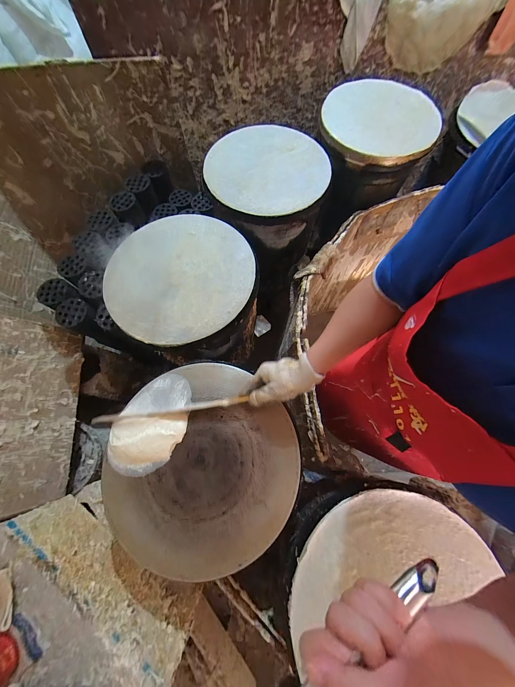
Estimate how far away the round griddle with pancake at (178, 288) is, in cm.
59.7
